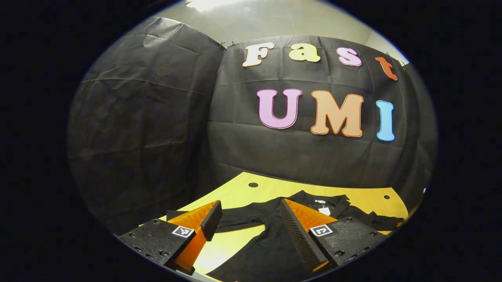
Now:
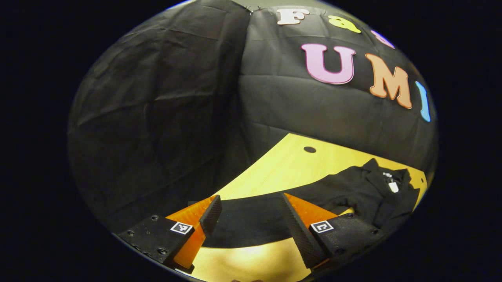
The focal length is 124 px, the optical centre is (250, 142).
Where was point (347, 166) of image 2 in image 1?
[275, 196]
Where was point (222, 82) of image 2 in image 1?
[192, 130]
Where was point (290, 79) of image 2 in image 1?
[245, 127]
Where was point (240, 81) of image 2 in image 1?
[209, 127]
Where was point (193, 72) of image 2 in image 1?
[170, 125]
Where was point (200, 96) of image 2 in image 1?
[175, 143]
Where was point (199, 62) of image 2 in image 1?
[174, 116]
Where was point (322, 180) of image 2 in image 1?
[248, 206]
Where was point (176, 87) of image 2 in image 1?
[158, 137]
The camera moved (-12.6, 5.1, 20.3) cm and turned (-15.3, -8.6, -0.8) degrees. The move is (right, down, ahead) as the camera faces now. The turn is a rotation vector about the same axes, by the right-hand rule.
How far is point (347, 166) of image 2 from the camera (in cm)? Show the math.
In image 1: (275, 196)
Lens distortion: too large to triangulate
Estimated depth ~ 31.2 cm
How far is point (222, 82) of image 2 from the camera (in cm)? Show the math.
In image 1: (192, 130)
Lens distortion: too large to triangulate
Estimated depth ~ 56.2 cm
